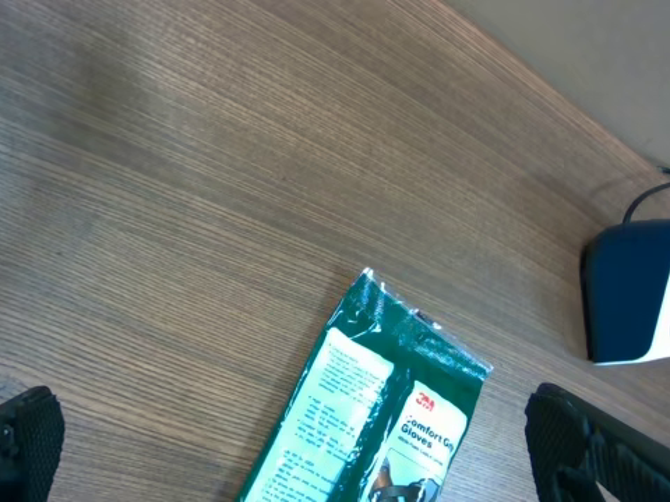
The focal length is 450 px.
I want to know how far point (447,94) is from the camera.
37.3 centimetres.
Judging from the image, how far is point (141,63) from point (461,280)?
26.9 centimetres.
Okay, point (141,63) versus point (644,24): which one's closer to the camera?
Point (141,63).
